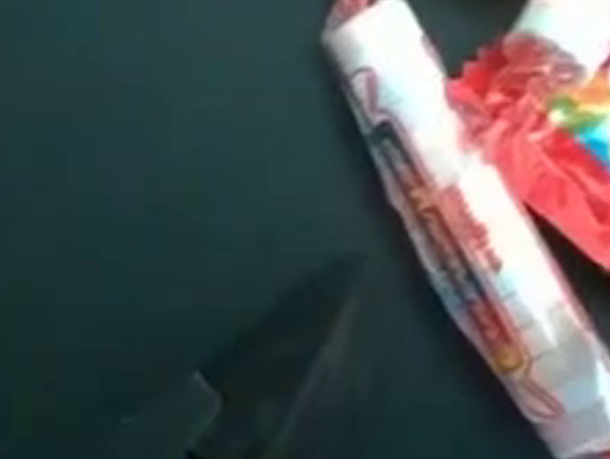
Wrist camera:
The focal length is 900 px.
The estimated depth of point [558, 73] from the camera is 11 cm.
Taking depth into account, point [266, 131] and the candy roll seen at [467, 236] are 3 cm apart.
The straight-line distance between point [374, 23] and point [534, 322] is 4 cm.
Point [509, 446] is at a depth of 12 cm.
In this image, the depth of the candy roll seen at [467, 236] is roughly 11 cm.
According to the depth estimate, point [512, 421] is 12 cm from the camera.
